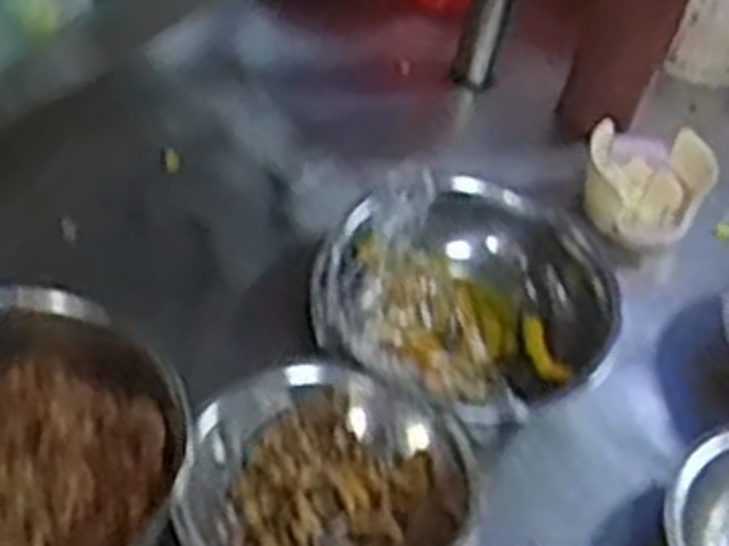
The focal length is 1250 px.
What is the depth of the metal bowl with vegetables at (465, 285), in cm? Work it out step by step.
Opposite edges: (336, 226), (602, 368)
Physical size ~ 19.6 cm
Size in the image = sqrt((602 - 336)**2 + (368 - 226)**2) = 302 px
Distance from the camera = focal length * physical size / size in the image = 1250 * 19.6 / 302 = 81.1 cm
